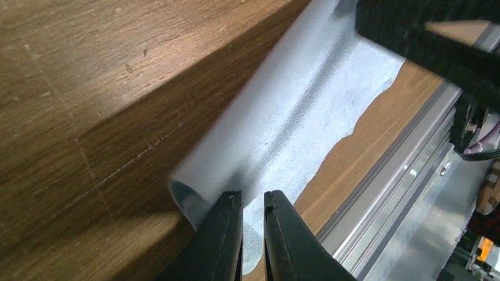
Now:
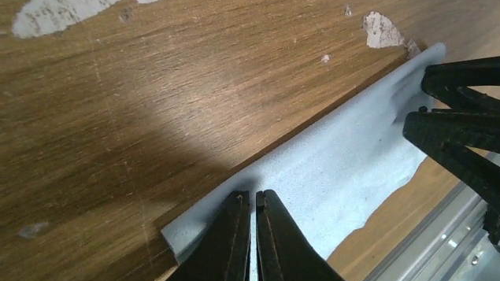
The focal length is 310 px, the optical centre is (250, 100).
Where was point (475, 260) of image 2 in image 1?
[443, 171]
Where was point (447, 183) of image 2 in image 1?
[420, 97]
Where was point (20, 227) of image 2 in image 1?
out of view
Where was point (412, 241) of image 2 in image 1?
[390, 158]
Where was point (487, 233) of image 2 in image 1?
[452, 145]
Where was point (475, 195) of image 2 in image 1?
[444, 109]
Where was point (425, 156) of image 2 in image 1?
[403, 62]
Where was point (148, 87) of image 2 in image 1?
out of view
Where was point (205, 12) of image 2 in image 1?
out of view
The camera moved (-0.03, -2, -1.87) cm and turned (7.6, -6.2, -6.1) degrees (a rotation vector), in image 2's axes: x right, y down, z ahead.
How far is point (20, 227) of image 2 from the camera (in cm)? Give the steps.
Match in image 1: out of view, so can't triangulate
Depth ~ 6.3 cm
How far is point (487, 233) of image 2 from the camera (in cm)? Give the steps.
Match in image 1: (452, 145)
Lens distortion: small
Corrected for the turn = (452, 145) rotated by (-7.6, 6.2, 6.1) degrees = (503, 220)
Disparity in x = 503 - 487 = 16 px
Pixels from centre = 503 - 250 = 253 px
Depth = (focal length * move right - pixels from centre * move ahead) / disparity = (310 * (-0.03) - 253 * (-1.87)) / 16 = (-9.3 - (-473.11)) / 16 = 463.81 / 16 = 29.0 cm
